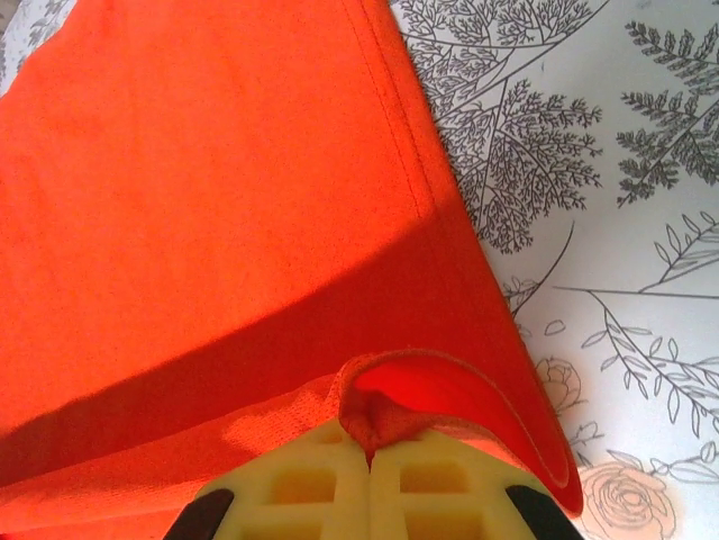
(1) what is distance of the spot at (217, 370) to the camera
A: 0.313 m
B: 0.211 m
Solution: B
(2) Compute the norm of the vector from the spot at (654, 426) to the spot at (298, 122).
A: 0.174 m
B: 0.352 m
C: 0.709 m
Solution: A
(3) How far into the scene is the spot at (190, 282), counting from the camera?
A: 0.325 m
B: 0.224 m
Solution: B
